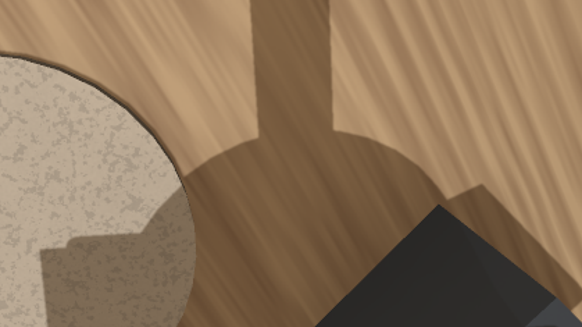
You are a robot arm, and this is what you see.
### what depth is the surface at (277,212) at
14.5 cm

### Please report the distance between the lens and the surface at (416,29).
14.0 cm

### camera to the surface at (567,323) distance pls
11.3 cm

